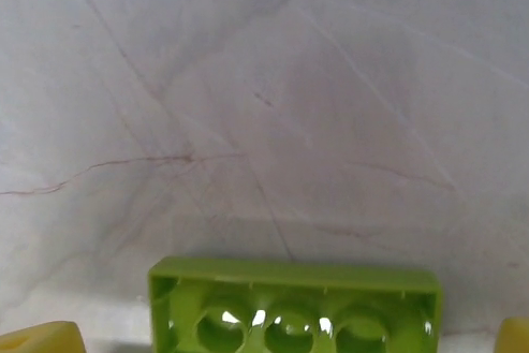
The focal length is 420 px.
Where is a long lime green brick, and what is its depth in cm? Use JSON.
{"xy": [306, 336], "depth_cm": 9.8}
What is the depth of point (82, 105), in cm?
10.2
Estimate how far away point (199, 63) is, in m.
0.096
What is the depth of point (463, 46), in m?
0.088
